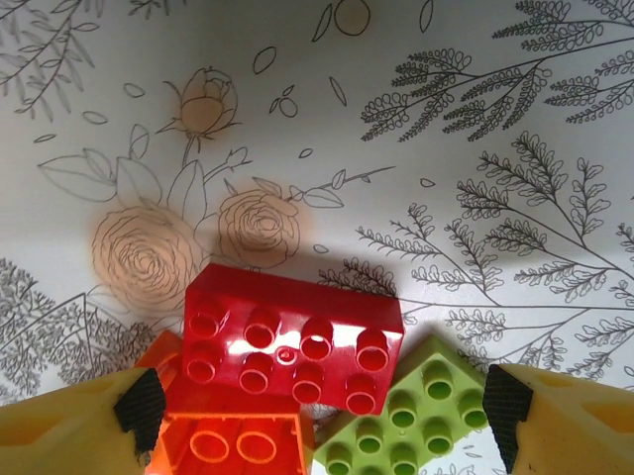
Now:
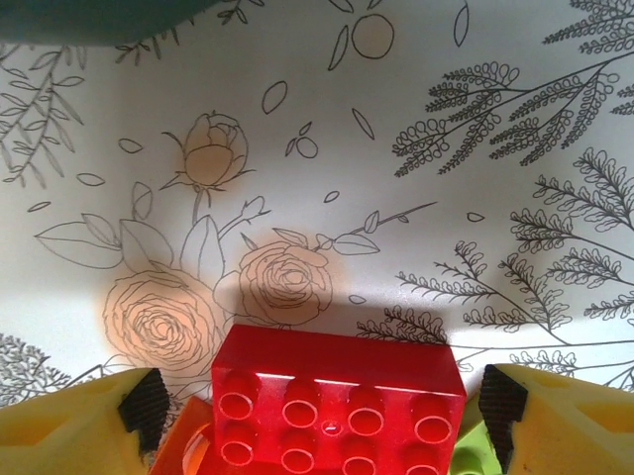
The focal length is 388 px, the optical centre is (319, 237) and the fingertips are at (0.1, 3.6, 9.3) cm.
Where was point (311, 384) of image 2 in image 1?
[271, 314]
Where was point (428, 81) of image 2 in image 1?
[395, 59]
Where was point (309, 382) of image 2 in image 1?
[270, 312]
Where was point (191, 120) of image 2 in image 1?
[190, 73]
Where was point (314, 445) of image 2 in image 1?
[269, 368]
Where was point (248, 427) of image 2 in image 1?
[212, 349]
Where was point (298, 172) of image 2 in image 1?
[279, 129]
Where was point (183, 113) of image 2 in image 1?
[184, 66]
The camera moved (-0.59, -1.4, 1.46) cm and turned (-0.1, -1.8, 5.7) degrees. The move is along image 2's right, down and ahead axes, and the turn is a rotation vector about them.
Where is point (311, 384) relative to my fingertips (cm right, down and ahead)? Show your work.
In image 1: (271, 314)
Lens distortion: small
With the camera's turn undone = (271, 314) rotated by (0.1, 1.8, -5.7) degrees = (291, 317)
Parallax in y = 317 − 384 = -67 px
Pixels from centre = 317 − 237 = 80 px
Depth = (focal length × move down − pixels from centre × move ahead) / parallax = (388 × (-1.4) − 80 × 1.46) / (-67) = (-543.2 − 116.8) / (-67) = -660 / (-67) = 9.9 cm
Right of the camera = (x − centre x) × depth / focal length = (311 − 319) × 9.9 / 388 = -0.2 cm
Down from the camera = (y − centre y) × depth / focal length = (384 − 237) × 9.9 / 388 = 3.8 cm
Offset = (right, down, depth) − fingertips = (-0.2, 3.8, 9.9) − (0.1, 3.6, 9.3) = (-0.3, 0.2, 0.6) cm
Between the fingers? yes
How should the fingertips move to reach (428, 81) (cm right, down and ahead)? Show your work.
In image 1: (395, 59)
Lens distortion: small
With the camera's turn undone = (395, 59) rotated by (0.1, 1.8, -5.7) degrees = (390, 50)
Parallax in x = 390 − 428 = -38 px
Pixels from centre = 390 − 319 = 71 px
Depth = (focal length × move right − pixels from centre × move ahead) / parallax = (388 × (-0.59) − 71 × 1.46) / (-38) = (-228.92 − 103.66) / (-38) = -332.58 / (-38) = 8.8 cm
Right of the camera = (x − centre x) × depth / focal length = (428 − 319) × 8.8 / 388 = 2.5 cm
Down from the camera = (y − centre y) × depth / focal length = (81 − 237) × 8.8 / 388 = -3.5 cm
Offset = (right, down, depth) − fingertips = (2.5, -3.5, 8.8) − (0.1, 3.6, 9.3) = (2.4, -7.1, -0.5) cm
Between the fingers? no
